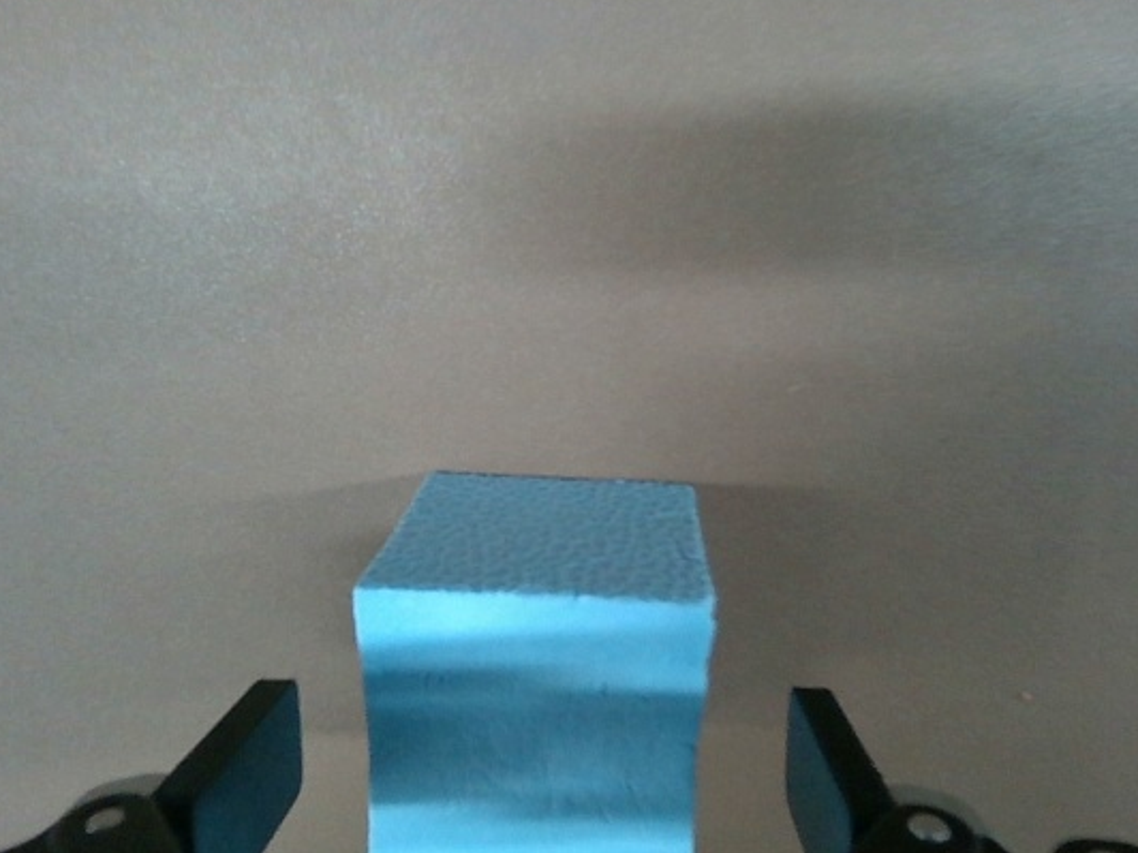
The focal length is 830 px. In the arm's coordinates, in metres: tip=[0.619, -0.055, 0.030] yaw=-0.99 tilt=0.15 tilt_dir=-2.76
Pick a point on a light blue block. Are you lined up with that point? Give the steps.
Light blue block: at (535, 715)
Where the gripper would land: (545, 735)
Error right in the image ≈ 0.002 m
Error up in the image ≈ 0.024 m
Image right, in the arm's axes = (cos(yaw), sin(yaw)) = (cos(-0.99), sin(-0.99)) = (0.549, -0.836)
Image up, in the arm's axes = (-sin(yaw), cos(yaw)) = (0.836, 0.549)
Move = error right × image right + error up × image up = 0.002 × (0.549, -0.836) + 0.024 × (0.836, 0.549) = (0.021, 0.012) m
New position = tip + move = (0.619, -0.055) + (0.021, 0.012) = (0.640, -0.043) m
Distance to move = √(0.021² + 0.012²) = 0.024 m
Lined up (within 0.02 m)? 0.024 ≥ 0.02, so no
